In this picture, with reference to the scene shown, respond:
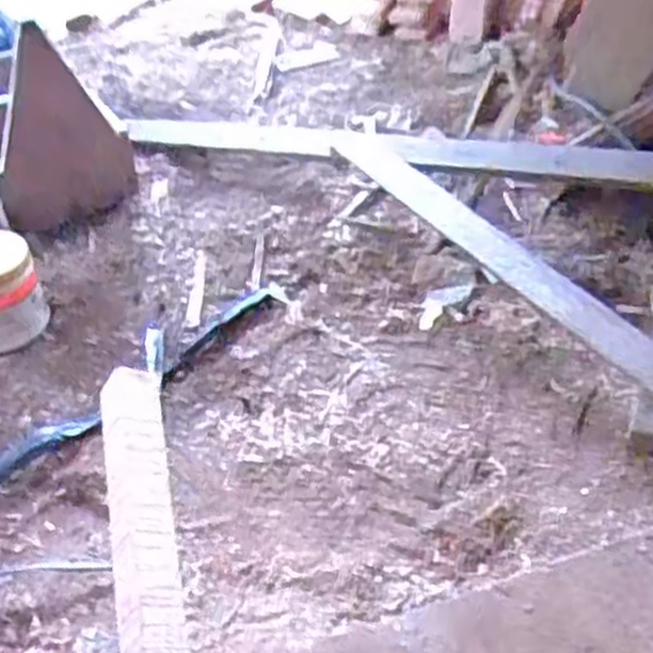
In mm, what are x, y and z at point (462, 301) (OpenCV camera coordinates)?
(140, -26, 895)

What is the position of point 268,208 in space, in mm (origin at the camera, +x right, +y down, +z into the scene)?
(-70, -142, 1032)

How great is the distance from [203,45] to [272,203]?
0.497m

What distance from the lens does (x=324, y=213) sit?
1021mm

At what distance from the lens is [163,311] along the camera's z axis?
93.0cm

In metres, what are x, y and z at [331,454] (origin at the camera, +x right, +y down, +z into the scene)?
(0.004, 0.113, 0.761)

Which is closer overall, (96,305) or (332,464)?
(332,464)

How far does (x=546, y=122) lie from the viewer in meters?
1.076

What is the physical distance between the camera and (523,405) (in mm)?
777

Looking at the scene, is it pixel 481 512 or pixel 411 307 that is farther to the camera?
pixel 411 307

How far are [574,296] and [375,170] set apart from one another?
304 millimetres

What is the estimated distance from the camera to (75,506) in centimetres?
73.8

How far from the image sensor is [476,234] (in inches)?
33.68

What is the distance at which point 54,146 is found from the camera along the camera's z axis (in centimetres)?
99.1

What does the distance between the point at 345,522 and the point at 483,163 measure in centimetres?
44.0

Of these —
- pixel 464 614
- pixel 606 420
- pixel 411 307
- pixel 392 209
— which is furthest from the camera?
pixel 392 209

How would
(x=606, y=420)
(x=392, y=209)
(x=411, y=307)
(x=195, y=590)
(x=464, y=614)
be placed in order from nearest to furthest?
(x=464, y=614) < (x=195, y=590) < (x=606, y=420) < (x=411, y=307) < (x=392, y=209)

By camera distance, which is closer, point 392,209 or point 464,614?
point 464,614

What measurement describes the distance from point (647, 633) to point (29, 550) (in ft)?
1.573

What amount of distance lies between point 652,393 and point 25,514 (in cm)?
53.4

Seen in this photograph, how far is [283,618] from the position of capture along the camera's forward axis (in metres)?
0.643

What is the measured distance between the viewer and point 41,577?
673 millimetres

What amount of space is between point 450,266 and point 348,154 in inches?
7.57
